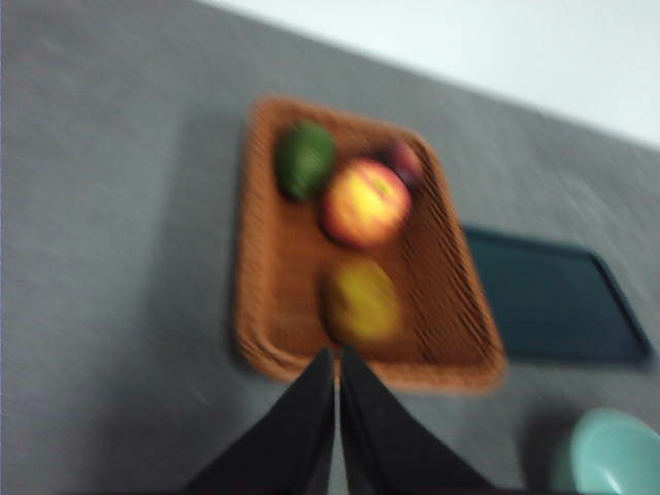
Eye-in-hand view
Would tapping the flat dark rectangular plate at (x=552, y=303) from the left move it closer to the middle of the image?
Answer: no
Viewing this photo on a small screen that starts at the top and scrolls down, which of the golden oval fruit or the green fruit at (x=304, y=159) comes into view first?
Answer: the green fruit
